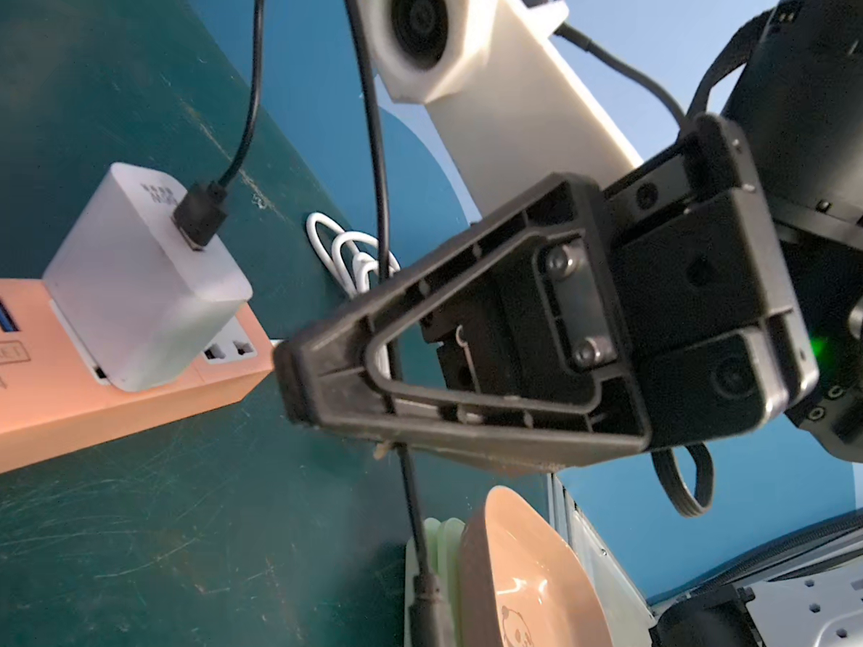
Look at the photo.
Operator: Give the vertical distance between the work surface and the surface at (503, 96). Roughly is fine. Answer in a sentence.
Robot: Measured up from the work surface, the surface at (503, 96) is at 18 cm.
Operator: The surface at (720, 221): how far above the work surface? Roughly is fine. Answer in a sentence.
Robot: Measured up from the work surface, the surface at (720, 221) is at 20 cm.
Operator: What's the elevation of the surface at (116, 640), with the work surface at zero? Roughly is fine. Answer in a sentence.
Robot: The surface at (116, 640) is 0 cm above the work surface.
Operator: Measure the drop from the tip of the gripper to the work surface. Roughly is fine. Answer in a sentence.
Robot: To bring its tips level with the work surface, the hand must descend 11 cm.
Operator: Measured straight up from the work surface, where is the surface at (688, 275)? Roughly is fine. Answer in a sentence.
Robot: Measured up from the work surface, the surface at (688, 275) is at 19 cm.
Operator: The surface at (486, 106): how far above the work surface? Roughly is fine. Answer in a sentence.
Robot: Relative to the work surface, the height of the surface at (486, 106) is 17 cm.
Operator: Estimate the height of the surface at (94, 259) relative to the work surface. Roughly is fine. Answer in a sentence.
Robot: Relative to the work surface, the height of the surface at (94, 259) is 5 cm.
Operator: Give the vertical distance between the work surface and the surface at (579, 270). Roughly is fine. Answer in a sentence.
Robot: Measured up from the work surface, the surface at (579, 270) is at 17 cm.
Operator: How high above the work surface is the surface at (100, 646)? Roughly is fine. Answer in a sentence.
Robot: Measured up from the work surface, the surface at (100, 646) is at 0 cm.
